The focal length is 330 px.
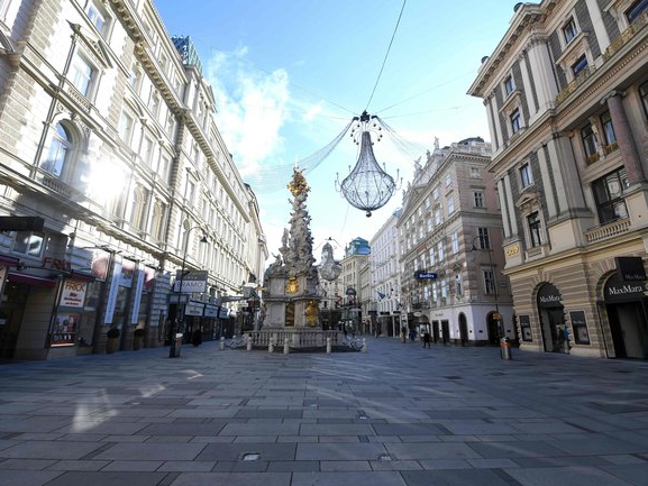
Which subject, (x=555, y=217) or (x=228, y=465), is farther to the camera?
(x=555, y=217)

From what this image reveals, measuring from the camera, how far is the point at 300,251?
25109mm

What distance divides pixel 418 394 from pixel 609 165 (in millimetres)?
18287

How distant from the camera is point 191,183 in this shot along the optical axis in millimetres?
32776

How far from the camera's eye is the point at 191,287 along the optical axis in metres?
22.7

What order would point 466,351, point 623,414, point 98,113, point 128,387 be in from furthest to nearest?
point 466,351
point 98,113
point 128,387
point 623,414

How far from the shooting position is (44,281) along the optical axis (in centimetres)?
1502

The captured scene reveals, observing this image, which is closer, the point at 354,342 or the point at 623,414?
the point at 623,414

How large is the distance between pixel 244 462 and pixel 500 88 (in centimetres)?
3195

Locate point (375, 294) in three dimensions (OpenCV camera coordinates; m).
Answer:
(10.85, 10.78, 69.27)

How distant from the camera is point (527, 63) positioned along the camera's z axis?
77.3 feet

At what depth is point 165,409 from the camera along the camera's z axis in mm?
6983

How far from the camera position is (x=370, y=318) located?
232ft

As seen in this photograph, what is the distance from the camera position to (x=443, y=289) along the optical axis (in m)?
37.2

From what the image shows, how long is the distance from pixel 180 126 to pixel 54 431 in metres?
30.4

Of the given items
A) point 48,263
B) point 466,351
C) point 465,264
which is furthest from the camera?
point 465,264

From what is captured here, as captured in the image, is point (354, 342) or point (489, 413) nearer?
point (489, 413)

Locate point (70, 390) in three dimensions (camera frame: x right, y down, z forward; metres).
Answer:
(-6.58, 3.82, 8.81)

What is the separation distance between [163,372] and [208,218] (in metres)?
27.2

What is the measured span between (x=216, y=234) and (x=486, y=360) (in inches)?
1257

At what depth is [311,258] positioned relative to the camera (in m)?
24.9

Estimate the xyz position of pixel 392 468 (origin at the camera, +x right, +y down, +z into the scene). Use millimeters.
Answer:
(858, 2811, 4133)

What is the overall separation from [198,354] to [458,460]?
62.9ft
